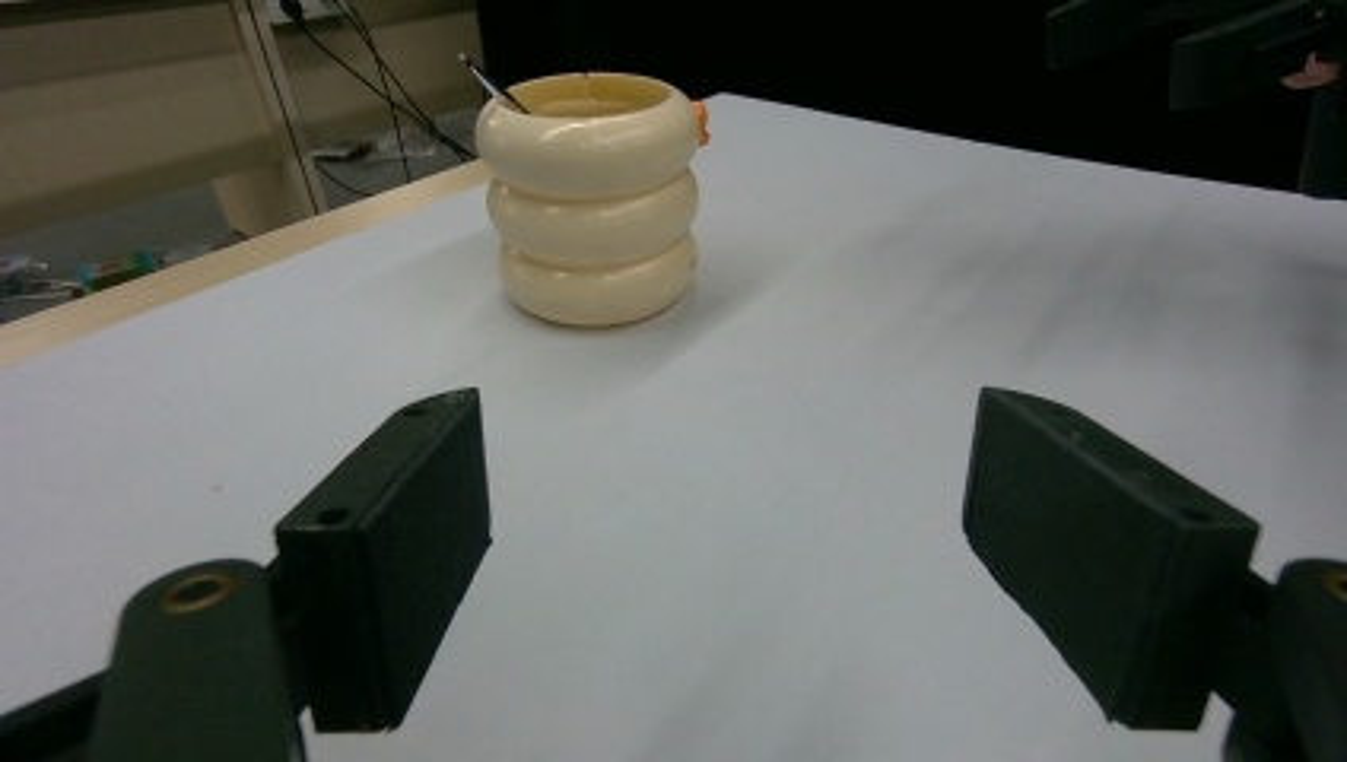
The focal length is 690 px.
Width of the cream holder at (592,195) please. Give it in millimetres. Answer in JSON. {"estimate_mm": 97}
